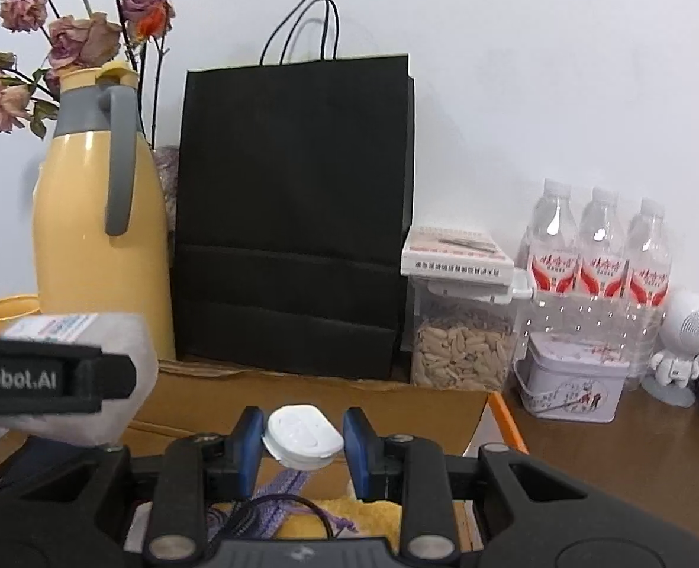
what is distance of the seed jar seen at column 464, row 337 to the camera
I need it in m. Round it.

0.40

What distance is the tin seen at column 569, row 383 from the camera at (m)? Round it.

0.38

please estimate depth for pixel column 626, row 370
I need it in m. Round it.

0.37

If you stretched a string from the cardboard box seen at column 321, row 390 straight to the seed jar seen at column 464, row 337, how long would it be (m)? Round it.

0.17

